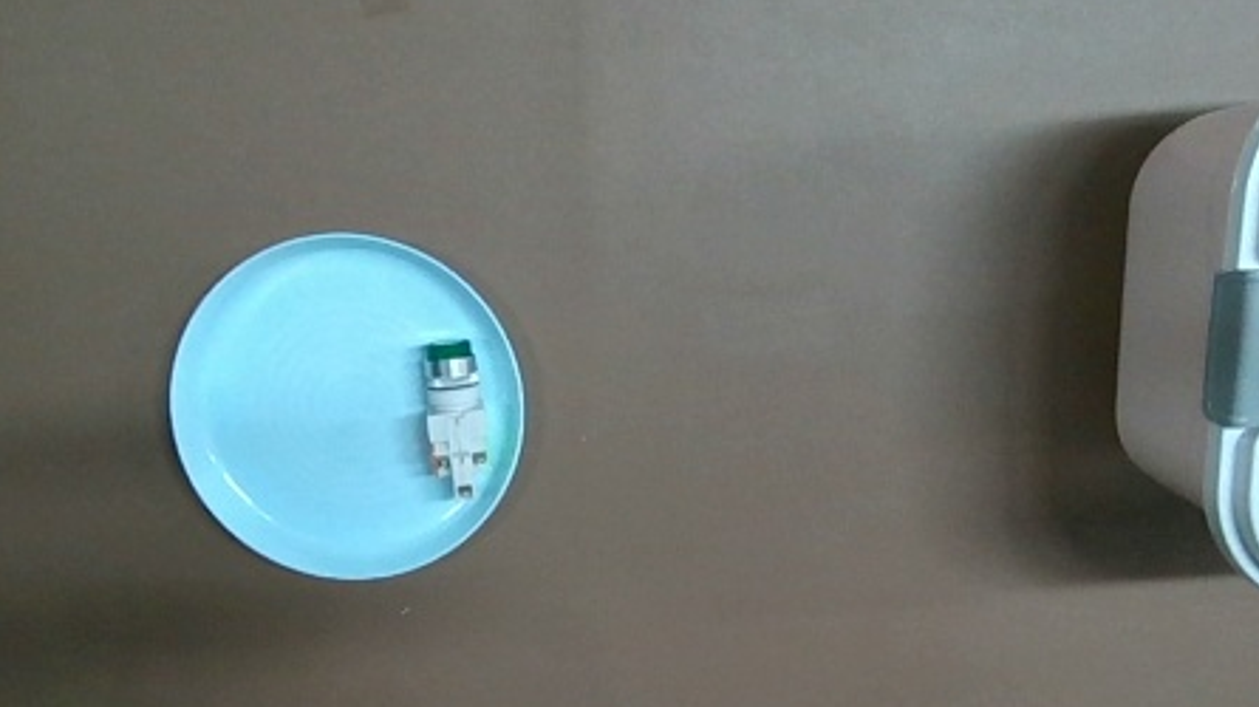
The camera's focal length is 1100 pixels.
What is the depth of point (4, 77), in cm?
54.4
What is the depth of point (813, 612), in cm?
62.8
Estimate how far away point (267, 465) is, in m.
0.59
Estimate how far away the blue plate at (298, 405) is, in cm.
58.1
